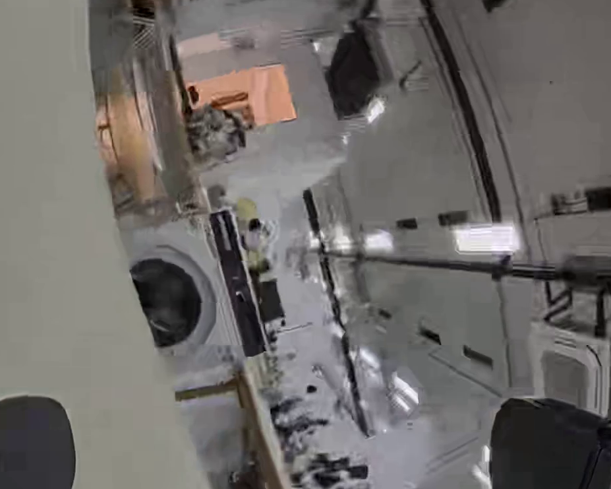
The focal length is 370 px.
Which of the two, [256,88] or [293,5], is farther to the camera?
[256,88]

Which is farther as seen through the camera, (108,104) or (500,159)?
(500,159)

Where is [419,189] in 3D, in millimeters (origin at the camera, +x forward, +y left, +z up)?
(8557, -2711, 1265)

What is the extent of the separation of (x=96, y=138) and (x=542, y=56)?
18.204 feet

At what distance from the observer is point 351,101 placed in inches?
236.39

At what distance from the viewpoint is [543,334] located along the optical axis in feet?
10.145

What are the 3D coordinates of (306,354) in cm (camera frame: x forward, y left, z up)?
(934.4, -3.7, -281.8)

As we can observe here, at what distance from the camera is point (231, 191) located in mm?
6946

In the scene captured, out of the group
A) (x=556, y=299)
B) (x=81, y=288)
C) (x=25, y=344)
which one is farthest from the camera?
(x=556, y=299)

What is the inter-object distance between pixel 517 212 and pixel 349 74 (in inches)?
136.81

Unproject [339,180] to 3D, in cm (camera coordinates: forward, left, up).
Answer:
(966.3, -88.8, 166.2)

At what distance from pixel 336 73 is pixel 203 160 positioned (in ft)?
17.025

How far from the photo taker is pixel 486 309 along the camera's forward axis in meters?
7.153

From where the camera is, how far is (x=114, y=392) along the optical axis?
562 millimetres

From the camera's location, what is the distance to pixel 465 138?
20.930 feet

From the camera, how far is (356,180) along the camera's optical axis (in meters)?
9.749

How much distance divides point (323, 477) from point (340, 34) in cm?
714.9

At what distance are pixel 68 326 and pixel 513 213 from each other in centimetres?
619.7

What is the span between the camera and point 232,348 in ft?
4.561

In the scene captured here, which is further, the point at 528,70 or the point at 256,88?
the point at 256,88

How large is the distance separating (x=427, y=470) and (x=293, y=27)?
8441 millimetres

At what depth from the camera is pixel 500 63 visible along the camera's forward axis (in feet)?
15.907

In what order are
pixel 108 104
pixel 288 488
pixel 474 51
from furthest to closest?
pixel 474 51, pixel 288 488, pixel 108 104
